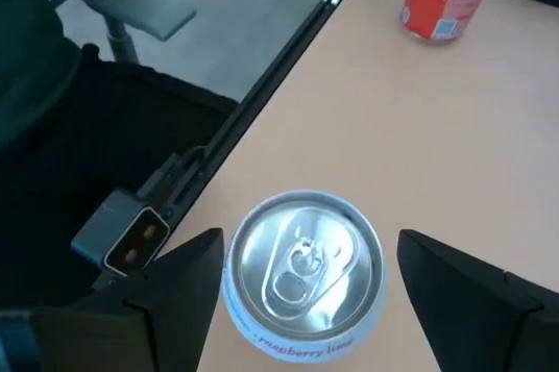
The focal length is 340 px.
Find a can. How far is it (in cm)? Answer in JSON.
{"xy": [436, 16], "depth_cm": 31.2}
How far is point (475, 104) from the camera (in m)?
0.31
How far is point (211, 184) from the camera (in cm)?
27.2
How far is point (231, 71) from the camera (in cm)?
116.3
